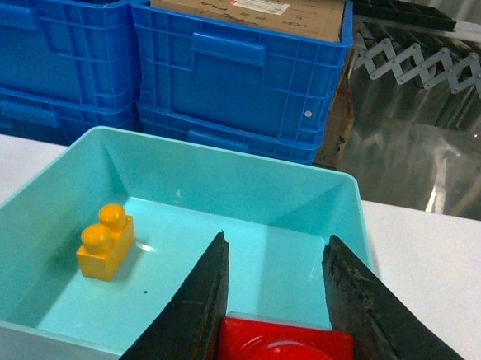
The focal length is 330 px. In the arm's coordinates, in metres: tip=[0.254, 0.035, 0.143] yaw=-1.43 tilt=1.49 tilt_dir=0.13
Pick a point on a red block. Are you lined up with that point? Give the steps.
Red block: pixel (286, 340)
Going straight down, the gripper lands: below the image
Offset right in the image: about -0.001 m
Offset up in the image: about -0.032 m (measured parallel to the ground, though from here the point appears above the landing spot)
Image right, in the arm's axes = (cos(yaw), sin(yaw)) = (cos(-1.43), sin(-1.43)) = (0.140, -0.990)
Image up, in the arm's axes = (-sin(yaw), cos(yaw)) = (0.990, 0.140)
Move = offset right * image right + offset up * image up = -0.001 * (0.140, -0.990) + (-0.032) * (0.990, 0.140) = (-0.032, -0.003) m
Goal = tip + move = (0.254, 0.035) + (-0.032, -0.003) = (0.222, 0.032) m
Length of the move = sqrt((-0.032)^2 + (-0.003)^2) = 0.032 m
Lined up (within 0.02 m)? 0.032 >= 0.02, so no
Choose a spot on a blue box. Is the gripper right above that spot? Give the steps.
Blue box: pixel (232, 88)
Going straight down, the gripper lands: below the image
Offset right in the image: about -0.023 m
Offset up in the image: about 0.406 m
Image right, in the arm's axes = (cos(yaw), sin(yaw)) = (cos(-1.43), sin(-1.43)) = (0.140, -0.990)
Image up, in the arm's axes = (-sin(yaw), cos(yaw)) = (0.990, 0.140)
Move = offset right * image right + offset up * image up = -0.023 * (0.140, -0.990) + 0.406 * (0.990, 0.140) = (0.399, 0.080) m
Goal = tip + move = (0.254, 0.035) + (0.399, 0.080) = (0.653, 0.115) m
Length of the move = sqrt(0.399^2 + 0.080^2) = 0.407 m
Lined up (within 0.02 m)? 0.407 >= 0.02, so no
